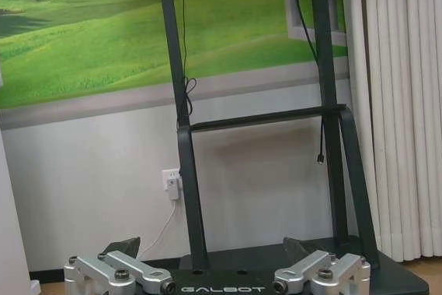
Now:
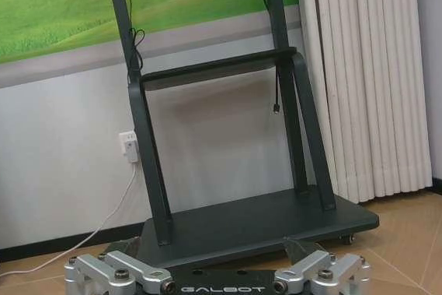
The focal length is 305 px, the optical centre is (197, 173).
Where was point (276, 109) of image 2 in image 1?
[320, 159]
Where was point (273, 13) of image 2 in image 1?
[322, 66]
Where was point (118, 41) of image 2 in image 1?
[170, 84]
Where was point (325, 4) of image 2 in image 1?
[376, 60]
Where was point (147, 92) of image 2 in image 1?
[193, 134]
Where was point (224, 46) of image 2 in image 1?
[271, 93]
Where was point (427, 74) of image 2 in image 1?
out of view
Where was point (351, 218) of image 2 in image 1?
[397, 283]
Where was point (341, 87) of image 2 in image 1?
[389, 142]
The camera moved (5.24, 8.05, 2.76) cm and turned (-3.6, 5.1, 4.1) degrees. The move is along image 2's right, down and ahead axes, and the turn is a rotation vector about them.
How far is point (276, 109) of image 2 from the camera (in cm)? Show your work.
In image 1: (320, 159)
Lens distortion: small
Without the rotation = (320, 159) rotated by (3.6, -5.1, -4.1) degrees = (288, 133)
Shift in y = 133 - 109 = 24 px
Pixels from centre = 133 - 173 = -40 px
Depth = (focal length * move down - pixels from centre * move ahead) / shift = (305 * 8.05 - (-40) * 2.76) / 24 = (2455.25 - (-110.4)) / 24 = 2565.65 / 24 = 106.9 cm
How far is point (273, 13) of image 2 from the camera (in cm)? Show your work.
In image 1: (322, 66)
Lens distortion: small
Without the rotation = (322, 66) rotated by (3.6, -5.1, -4.1) degrees = (286, 40)
Shift in y = 40 - 13 = 27 px
Pixels from centre = 40 - 173 = -133 px
Depth = (focal length * move down - pixels from centre * move ahead) / shift = (305 * 8.05 - (-133) * 2.76) / 27 = (2455.25 - (-367.08)) / 27 = 2822.33 / 27 = 104.5 cm
